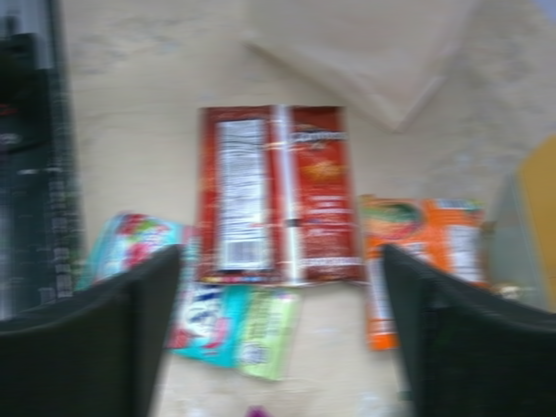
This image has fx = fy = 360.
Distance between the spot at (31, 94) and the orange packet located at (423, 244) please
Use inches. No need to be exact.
21
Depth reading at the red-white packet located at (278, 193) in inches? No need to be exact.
16
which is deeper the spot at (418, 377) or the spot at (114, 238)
spot at (114, 238)
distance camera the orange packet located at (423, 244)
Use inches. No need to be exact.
14
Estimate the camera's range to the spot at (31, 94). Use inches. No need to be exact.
19
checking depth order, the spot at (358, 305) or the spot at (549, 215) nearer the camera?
spot at (549, 215)
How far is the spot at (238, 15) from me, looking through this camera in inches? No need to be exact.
21
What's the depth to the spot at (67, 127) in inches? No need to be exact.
19
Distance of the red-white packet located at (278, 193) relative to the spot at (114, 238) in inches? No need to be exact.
7
